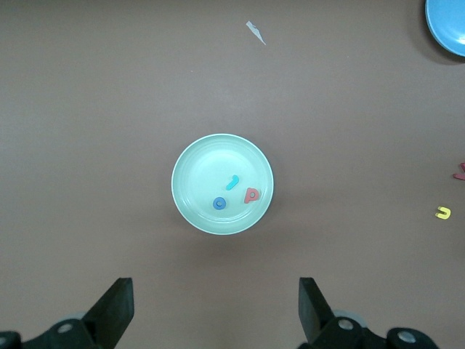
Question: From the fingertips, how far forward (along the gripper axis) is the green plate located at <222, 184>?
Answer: About 40.4 centimeters

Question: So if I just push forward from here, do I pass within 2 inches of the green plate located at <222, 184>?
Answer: Yes

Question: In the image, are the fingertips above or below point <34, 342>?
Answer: Above

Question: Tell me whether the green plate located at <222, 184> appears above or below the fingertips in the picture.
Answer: Above

